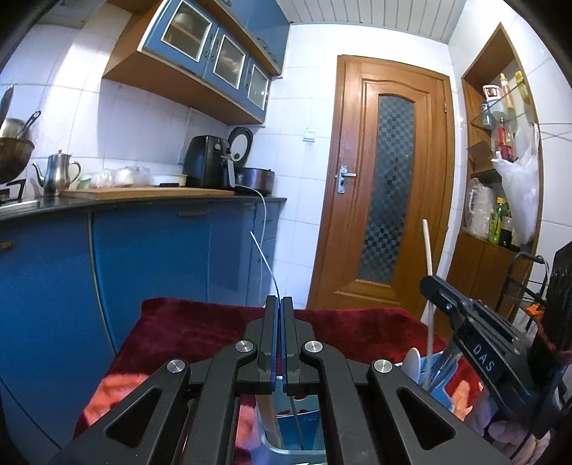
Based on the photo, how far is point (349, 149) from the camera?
1268 millimetres

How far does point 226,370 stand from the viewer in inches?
2.52

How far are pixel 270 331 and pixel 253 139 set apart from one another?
5.299 feet

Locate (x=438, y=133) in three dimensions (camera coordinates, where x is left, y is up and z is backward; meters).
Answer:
(-1.044, 0.739, -1.050)

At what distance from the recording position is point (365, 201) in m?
1.30

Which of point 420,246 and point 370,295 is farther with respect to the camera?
point 370,295

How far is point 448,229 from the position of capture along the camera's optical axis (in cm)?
115.3

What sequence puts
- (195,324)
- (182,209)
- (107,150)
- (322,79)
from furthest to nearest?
1. (322,79)
2. (107,150)
3. (182,209)
4. (195,324)

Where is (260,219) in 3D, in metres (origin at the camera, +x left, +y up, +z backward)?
(0.114, 0.140, -1.232)

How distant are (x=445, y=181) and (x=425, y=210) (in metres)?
0.26

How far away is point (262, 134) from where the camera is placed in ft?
4.75

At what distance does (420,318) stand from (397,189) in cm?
92.8

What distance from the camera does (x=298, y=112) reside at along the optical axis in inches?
52.81

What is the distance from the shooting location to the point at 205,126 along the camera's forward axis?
125.6 centimetres

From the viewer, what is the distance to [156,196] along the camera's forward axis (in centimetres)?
49.9

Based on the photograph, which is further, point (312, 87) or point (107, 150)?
point (312, 87)

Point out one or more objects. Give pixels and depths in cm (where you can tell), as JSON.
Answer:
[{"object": "red patterned cloth", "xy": [200, 329], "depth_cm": 32.9}, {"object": "utensil holder", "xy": [439, 390]}, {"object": "white spoon bowl", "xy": [411, 361], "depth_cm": 13.1}, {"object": "thin metal fork", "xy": [266, 261]}]

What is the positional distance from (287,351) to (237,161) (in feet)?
4.90
